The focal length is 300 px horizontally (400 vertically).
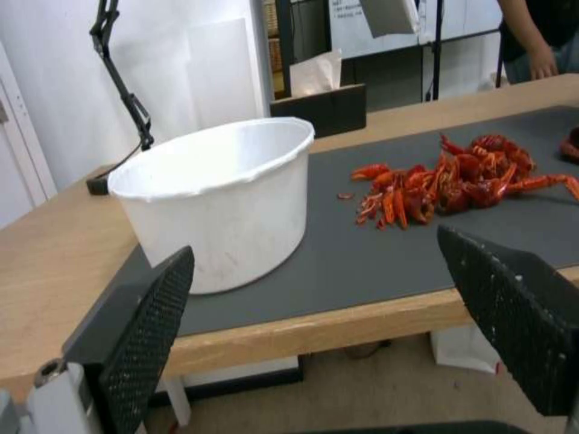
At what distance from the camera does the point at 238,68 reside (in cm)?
80.5

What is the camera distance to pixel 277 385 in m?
1.10

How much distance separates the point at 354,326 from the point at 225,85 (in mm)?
709

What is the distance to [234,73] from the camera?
0.81m

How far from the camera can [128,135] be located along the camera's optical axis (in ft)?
2.96

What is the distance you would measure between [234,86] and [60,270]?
1.853 ft

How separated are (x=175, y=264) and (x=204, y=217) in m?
0.16

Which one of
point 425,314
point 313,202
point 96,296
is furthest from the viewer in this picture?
point 313,202

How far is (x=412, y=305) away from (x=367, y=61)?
2.66 meters

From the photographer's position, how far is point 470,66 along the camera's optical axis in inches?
111.20

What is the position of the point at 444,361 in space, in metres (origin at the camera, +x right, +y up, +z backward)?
(0.571, -0.400, -1.086)

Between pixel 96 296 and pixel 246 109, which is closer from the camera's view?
pixel 96 296

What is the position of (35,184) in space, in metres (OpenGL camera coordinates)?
(-0.647, 0.062, -0.746)

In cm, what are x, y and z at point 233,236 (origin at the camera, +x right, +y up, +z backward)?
(-4.9, -1.3, -26.2)

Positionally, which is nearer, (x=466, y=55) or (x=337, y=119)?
(x=337, y=119)

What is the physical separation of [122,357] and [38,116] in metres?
1.09

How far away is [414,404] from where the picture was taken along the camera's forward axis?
3.191 feet

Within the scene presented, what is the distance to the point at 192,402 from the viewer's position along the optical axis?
111.9cm

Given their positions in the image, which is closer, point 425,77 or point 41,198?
point 41,198

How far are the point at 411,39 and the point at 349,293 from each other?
8.912 feet

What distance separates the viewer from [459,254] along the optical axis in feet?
0.33

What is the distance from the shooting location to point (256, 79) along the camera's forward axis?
82.3 cm

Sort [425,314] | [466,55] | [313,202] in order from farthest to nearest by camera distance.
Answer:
[466,55] → [313,202] → [425,314]
